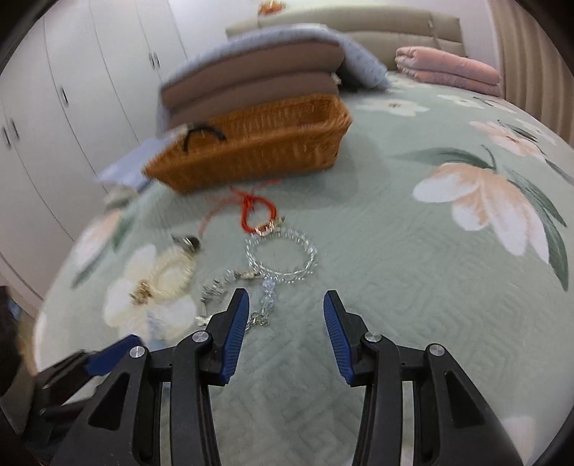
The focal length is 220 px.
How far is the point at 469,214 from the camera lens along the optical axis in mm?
152

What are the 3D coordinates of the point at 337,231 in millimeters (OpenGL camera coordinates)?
(43, 6, -179)

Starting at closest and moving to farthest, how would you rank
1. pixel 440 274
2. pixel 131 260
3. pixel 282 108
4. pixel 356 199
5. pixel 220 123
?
pixel 440 274 < pixel 356 199 < pixel 131 260 < pixel 282 108 < pixel 220 123

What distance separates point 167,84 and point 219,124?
0.469 meters

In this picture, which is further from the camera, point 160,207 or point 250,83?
point 250,83

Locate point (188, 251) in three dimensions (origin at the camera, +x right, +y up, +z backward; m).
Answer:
(-0.097, -0.013, -0.203)

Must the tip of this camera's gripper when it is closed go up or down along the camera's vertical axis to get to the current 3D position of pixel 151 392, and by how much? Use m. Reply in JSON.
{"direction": "down", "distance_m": 0.017}

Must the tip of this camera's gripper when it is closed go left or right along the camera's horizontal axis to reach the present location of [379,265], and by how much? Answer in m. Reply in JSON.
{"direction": "right", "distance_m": 0.066}

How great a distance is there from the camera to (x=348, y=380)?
6.5 cm

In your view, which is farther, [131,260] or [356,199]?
[131,260]

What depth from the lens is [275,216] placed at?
209 millimetres

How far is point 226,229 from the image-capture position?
0.705ft

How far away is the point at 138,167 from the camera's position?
1.351 ft

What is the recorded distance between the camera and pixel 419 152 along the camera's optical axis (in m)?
0.243

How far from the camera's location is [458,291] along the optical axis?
11.3cm

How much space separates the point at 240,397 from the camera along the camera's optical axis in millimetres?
104

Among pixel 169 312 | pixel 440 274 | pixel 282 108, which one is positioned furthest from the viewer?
pixel 282 108

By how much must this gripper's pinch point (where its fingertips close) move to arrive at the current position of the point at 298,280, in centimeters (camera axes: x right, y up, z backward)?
(0.8, 0.7, -2.5)

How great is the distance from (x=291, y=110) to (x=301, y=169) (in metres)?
0.160

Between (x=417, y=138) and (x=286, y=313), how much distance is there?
321 millimetres

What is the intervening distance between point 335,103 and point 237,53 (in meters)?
0.502

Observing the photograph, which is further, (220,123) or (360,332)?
(220,123)

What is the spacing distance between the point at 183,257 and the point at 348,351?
181mm

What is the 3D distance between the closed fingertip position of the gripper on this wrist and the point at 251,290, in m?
0.039

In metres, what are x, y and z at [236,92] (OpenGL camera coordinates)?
(-0.156, 0.462, -0.571)

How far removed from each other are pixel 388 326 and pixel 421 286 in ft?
0.123

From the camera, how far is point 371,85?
0.559 meters
